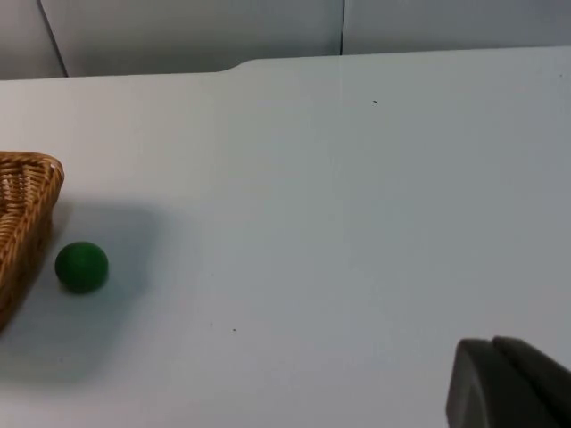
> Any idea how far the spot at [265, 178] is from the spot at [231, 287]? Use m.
0.153 meters
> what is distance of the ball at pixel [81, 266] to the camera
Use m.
0.472 meters
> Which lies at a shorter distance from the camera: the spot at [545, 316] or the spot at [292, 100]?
the spot at [545, 316]
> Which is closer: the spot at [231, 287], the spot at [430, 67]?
the spot at [231, 287]
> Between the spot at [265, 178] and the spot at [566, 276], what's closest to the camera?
the spot at [566, 276]
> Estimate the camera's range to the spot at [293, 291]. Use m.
0.485 meters
